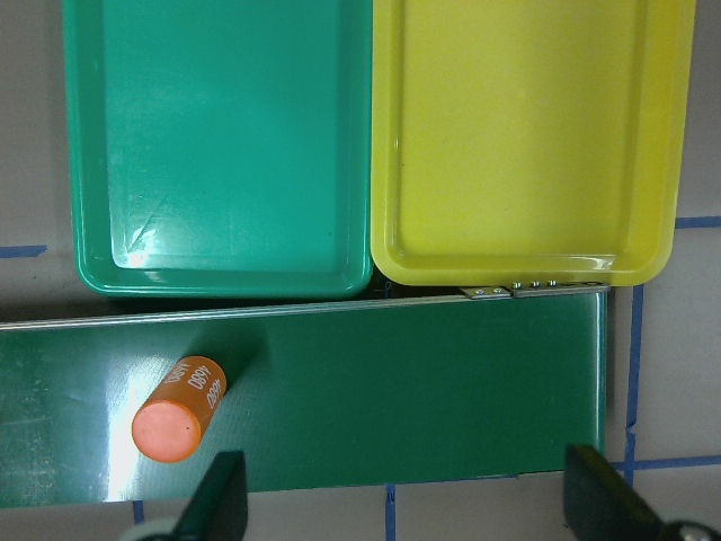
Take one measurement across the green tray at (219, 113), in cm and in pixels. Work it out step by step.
Physical size: about 24.9 cm
Opposite edges: (70, 148), (368, 148)
Size in pixels = 368 - 70 = 298 px
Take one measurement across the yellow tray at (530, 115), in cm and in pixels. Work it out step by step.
Physical size: about 26.3 cm
Opposite edges: (373, 142), (682, 142)
Size in pixels = 682 - 373 = 309 px
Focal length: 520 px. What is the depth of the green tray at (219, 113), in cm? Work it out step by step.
Depth = focal length * physical size / size in pixels = 520 * 24.9 / 298 = 43.4 cm
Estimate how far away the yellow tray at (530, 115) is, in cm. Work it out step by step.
Depth = focal length * physical size / size in pixels = 520 * 26.3 / 309 = 44.3 cm
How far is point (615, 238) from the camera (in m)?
0.483
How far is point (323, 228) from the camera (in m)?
0.470
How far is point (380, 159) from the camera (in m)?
0.438
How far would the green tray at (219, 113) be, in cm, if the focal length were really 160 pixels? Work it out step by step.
Depth = focal length * physical size / size in pixels = 160 * 24.9 / 298 = 13.4 cm
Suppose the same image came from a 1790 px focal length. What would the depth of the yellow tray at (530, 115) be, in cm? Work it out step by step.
Depth = focal length * physical size / size in pixels = 1790 * 26.3 / 309 = 152.4 cm
